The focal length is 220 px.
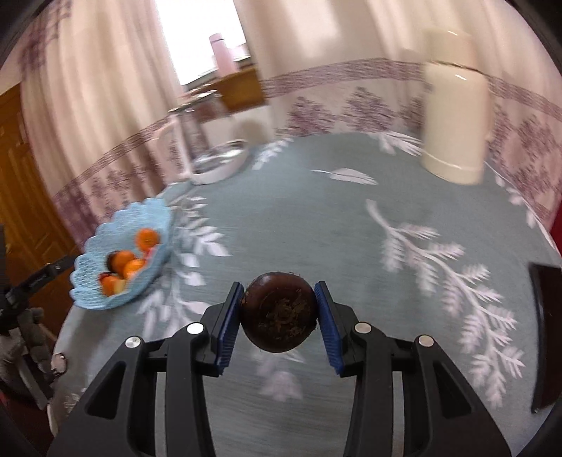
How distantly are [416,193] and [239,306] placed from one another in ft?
0.874

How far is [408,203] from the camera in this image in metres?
0.239

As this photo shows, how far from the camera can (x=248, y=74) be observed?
0.486 metres

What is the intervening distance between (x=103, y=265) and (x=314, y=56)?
64.0 centimetres

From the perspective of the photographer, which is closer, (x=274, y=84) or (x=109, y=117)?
(x=274, y=84)

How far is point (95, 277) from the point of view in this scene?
0.265 meters

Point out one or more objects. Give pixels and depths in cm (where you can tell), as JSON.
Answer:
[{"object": "cream flask", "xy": [455, 116]}, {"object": "dark round fruit", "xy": [279, 314], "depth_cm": 10.0}]

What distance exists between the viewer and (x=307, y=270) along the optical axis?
21.4 cm

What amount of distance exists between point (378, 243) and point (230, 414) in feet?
0.700

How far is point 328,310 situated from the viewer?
0.090m

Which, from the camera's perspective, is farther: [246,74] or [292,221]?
[246,74]

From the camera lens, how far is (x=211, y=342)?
7.0 centimetres

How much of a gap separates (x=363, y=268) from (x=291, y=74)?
0.488 m

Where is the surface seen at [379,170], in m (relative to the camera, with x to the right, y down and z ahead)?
(0.161, -0.099, 0.311)

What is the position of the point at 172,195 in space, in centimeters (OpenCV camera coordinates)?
(-24.6, -8.3, 45.3)

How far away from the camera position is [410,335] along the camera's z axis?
0.133 meters

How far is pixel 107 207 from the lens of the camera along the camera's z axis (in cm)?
98.9

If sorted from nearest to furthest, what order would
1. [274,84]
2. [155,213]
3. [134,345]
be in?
[134,345] < [155,213] < [274,84]
